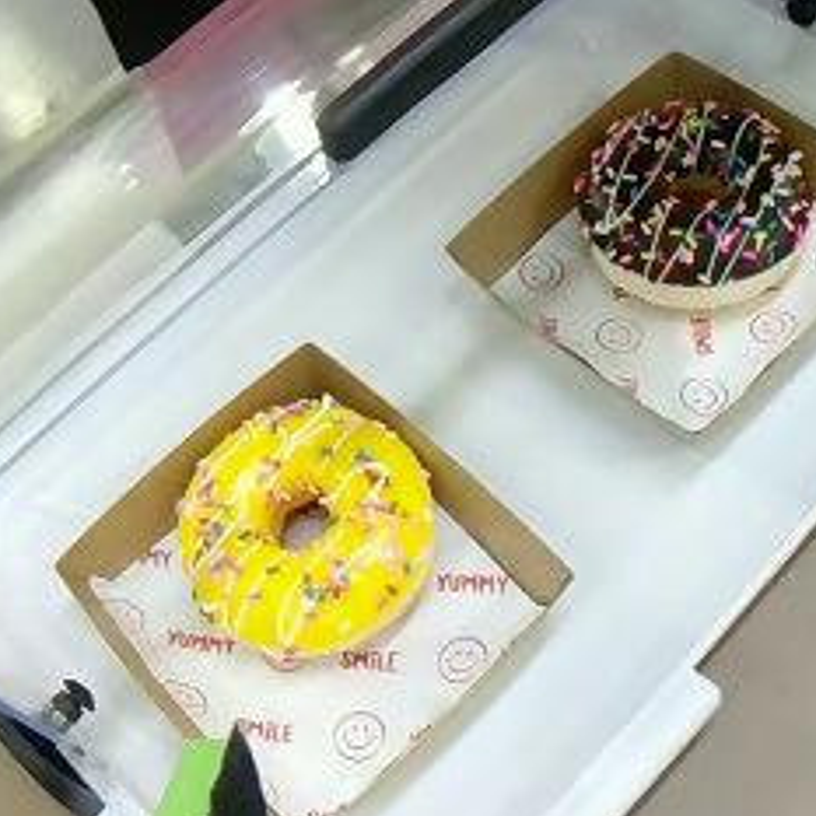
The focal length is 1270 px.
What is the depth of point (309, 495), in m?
0.444
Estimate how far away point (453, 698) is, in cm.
42.2
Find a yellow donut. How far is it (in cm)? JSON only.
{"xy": [299, 604], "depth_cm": 41.9}
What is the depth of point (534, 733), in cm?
42.1
